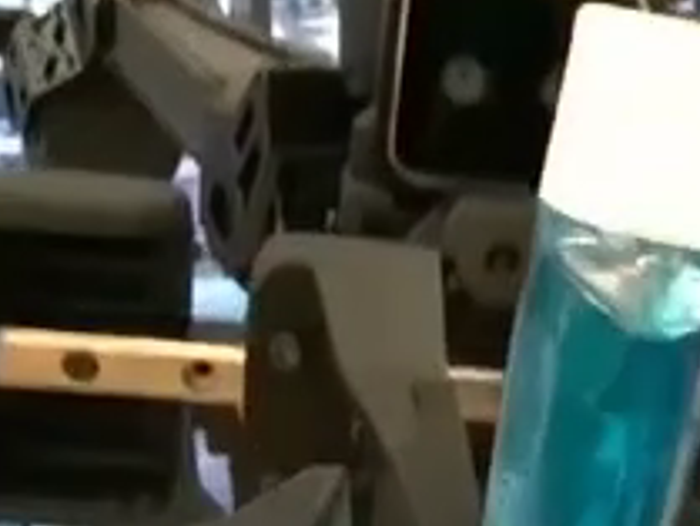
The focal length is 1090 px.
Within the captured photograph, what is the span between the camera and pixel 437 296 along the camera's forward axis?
6.72 inches

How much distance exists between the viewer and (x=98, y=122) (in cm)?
52.7

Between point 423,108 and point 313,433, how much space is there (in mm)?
65

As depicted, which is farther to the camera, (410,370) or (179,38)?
(179,38)

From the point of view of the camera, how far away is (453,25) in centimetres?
19.3

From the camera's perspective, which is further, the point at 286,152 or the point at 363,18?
the point at 286,152

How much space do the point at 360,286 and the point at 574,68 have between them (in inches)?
2.82

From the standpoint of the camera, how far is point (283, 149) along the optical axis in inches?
11.97

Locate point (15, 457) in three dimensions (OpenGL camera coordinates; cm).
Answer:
(-5.8, -3.4, -19.6)

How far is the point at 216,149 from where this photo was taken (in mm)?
360

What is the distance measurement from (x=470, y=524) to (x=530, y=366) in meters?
0.032

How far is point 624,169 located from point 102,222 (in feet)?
0.344

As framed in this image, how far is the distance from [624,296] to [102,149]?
0.461 metres

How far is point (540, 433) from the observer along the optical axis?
10.7 centimetres

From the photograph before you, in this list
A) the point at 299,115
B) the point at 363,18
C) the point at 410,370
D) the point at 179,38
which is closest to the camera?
the point at 410,370

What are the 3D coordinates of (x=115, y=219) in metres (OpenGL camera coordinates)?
(-0.037, 0.007, -0.183)

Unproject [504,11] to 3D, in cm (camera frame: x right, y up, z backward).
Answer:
(2.7, 4.4, -19.1)

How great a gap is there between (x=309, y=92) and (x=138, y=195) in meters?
0.120

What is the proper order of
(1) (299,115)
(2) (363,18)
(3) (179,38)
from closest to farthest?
(2) (363,18)
(1) (299,115)
(3) (179,38)

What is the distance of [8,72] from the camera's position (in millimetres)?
556

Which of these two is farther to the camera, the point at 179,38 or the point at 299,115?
the point at 179,38

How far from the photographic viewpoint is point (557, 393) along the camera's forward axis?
0.105 metres

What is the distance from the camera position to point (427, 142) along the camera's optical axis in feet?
0.673
